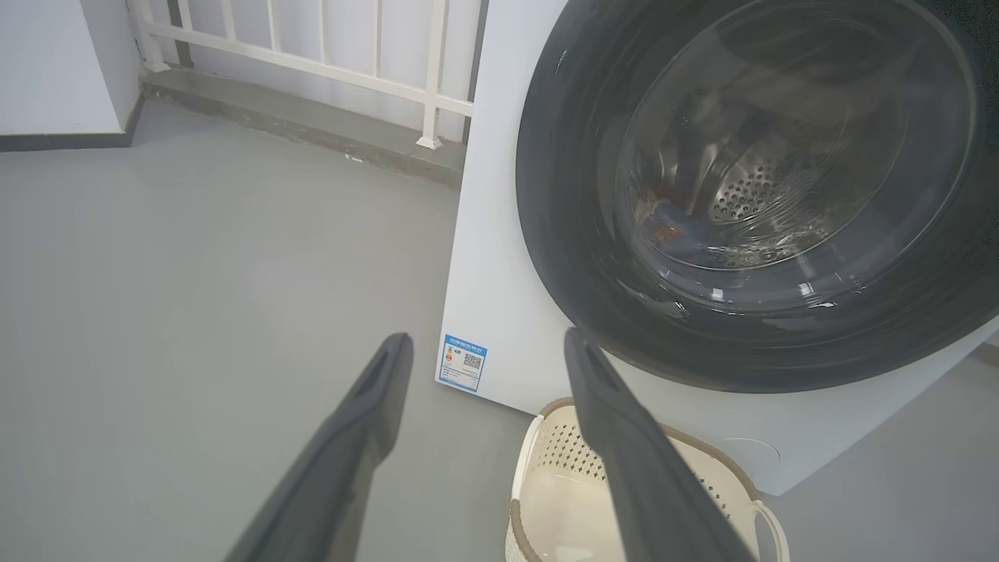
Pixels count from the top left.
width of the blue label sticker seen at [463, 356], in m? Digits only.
0.06
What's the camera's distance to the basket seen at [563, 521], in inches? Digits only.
19
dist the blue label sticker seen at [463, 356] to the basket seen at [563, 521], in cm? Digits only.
25
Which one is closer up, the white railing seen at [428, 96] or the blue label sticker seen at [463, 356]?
blue label sticker
